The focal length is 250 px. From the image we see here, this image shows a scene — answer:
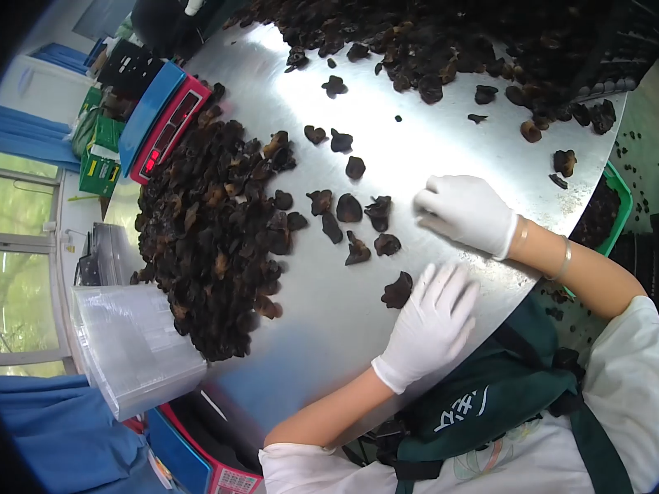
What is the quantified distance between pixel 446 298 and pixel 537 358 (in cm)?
22.1

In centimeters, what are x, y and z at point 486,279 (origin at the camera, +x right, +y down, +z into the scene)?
(19.4, 4.1, 27.0)

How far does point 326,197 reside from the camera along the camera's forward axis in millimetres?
343

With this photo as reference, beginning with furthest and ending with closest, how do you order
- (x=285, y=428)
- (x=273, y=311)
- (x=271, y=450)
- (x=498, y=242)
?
1. (x=273, y=311)
2. (x=285, y=428)
3. (x=271, y=450)
4. (x=498, y=242)

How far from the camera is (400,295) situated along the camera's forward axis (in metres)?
0.293

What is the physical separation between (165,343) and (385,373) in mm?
404

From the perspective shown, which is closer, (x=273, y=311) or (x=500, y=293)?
(x=500, y=293)

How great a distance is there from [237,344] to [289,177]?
29.6cm

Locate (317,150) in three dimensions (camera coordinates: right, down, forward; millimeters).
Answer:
(-21, -148, 372)

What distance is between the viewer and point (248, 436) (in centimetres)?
41.0

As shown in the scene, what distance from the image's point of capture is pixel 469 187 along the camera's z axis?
24.5cm

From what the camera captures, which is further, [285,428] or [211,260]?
[211,260]

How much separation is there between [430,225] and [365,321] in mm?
152

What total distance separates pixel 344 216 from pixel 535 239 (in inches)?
9.60

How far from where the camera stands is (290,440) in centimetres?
27.4

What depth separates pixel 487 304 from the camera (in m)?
0.267

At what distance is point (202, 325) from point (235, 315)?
0.087 metres

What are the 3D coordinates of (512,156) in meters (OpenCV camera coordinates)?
(0.246, -0.126, 0.262)

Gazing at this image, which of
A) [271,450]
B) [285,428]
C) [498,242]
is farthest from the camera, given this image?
[285,428]

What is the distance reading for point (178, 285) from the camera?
1.321ft

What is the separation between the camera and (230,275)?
0.397 meters

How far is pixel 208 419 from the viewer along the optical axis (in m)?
0.425
